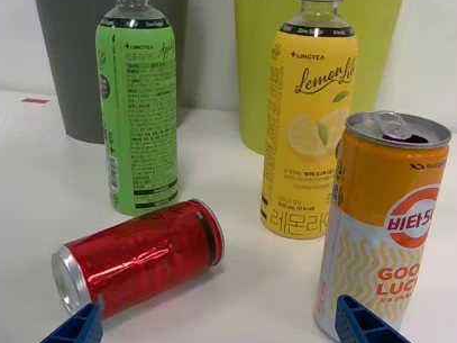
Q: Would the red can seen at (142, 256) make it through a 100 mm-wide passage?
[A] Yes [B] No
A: A
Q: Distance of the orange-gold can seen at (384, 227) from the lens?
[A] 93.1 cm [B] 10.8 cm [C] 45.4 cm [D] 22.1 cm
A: D
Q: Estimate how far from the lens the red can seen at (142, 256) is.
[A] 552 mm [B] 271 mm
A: B
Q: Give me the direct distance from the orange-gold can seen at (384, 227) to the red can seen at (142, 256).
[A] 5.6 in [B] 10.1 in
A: A
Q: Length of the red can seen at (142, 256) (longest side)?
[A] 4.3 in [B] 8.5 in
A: A
